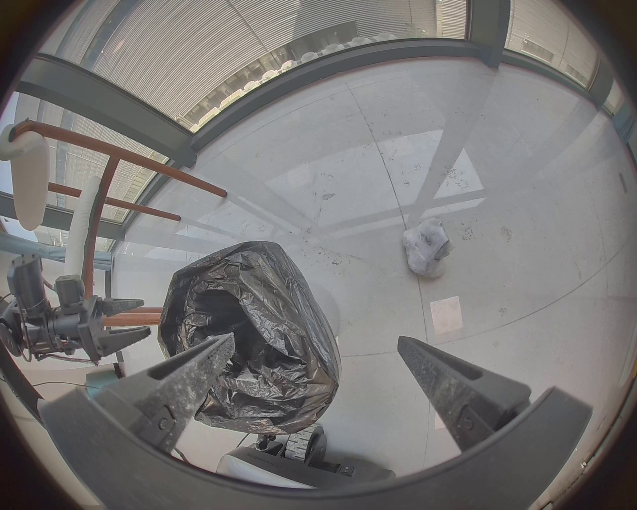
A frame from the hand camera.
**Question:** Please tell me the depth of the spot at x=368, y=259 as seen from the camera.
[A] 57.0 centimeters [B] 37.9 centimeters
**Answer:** B

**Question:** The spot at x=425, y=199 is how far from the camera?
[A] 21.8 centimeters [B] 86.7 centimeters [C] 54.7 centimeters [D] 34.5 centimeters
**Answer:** D

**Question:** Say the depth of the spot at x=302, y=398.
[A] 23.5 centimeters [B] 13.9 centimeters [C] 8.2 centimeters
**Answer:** B

